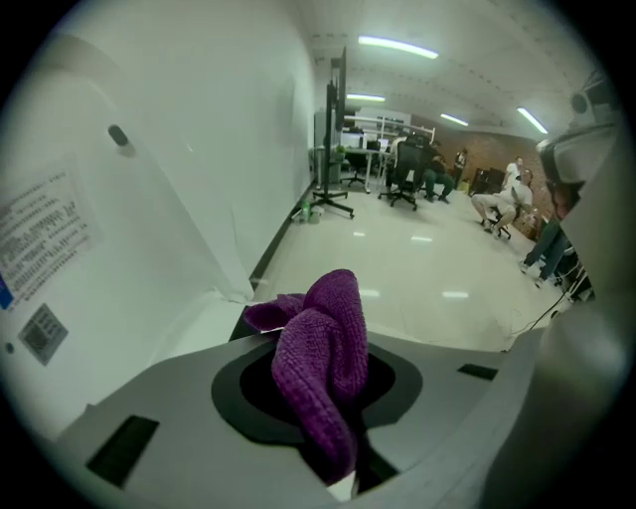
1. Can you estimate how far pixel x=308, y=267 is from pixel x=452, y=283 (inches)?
46.7 inches
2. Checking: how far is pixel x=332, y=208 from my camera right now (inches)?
78.5 inches
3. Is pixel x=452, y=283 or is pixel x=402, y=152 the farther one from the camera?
Pixel x=402, y=152
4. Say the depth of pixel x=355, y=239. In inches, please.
56.0 inches
